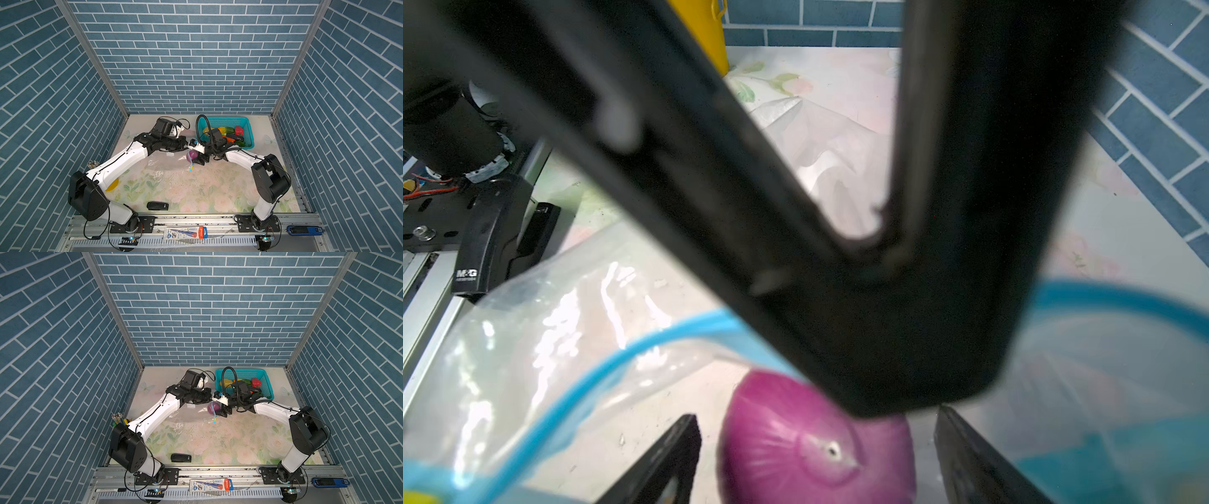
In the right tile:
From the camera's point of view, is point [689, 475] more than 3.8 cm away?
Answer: Yes
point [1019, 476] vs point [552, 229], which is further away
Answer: Point [552, 229]
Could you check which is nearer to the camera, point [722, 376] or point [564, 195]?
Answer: Point [722, 376]
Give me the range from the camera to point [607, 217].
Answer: 28.5 cm
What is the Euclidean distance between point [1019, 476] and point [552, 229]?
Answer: 37.2 cm
